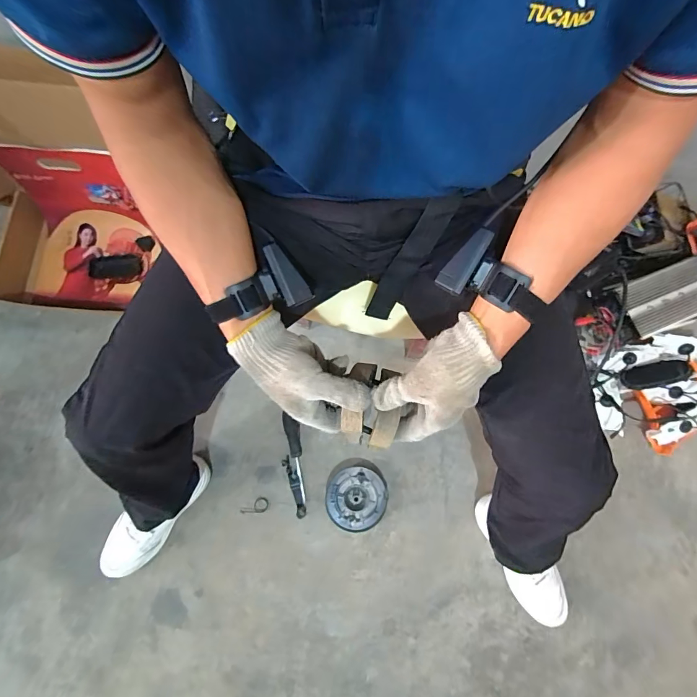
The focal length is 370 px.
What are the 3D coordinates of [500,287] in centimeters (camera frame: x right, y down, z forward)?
(14.0, -5.6, 33.4)

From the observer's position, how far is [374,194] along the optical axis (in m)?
0.318

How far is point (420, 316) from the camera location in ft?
1.585

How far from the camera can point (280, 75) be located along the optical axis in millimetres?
221

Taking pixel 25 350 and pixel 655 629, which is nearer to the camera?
pixel 655 629

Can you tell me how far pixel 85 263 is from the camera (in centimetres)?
93.3

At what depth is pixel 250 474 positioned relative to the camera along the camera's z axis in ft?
2.743

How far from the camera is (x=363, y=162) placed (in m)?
0.278

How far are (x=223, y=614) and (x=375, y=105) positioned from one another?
3.037 feet

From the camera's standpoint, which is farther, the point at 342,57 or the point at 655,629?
the point at 655,629

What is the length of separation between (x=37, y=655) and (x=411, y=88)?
3.780ft

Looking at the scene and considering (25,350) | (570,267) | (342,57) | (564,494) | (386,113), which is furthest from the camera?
(25,350)

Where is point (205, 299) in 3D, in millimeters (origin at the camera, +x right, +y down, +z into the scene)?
(-141, -49, 372)

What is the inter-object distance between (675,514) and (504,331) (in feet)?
2.848

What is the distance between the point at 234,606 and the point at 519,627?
59.0 cm

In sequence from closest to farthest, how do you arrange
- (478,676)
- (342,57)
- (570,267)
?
(342,57)
(570,267)
(478,676)

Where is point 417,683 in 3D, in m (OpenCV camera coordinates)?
(0.140, 0.664, 0.751)

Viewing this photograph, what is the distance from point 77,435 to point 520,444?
0.479 metres

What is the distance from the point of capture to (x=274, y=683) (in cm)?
75.2

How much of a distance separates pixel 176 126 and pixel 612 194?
14.27 inches

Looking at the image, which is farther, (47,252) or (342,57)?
(47,252)

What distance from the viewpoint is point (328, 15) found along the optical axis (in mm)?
183

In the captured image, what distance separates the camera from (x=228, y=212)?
0.361m
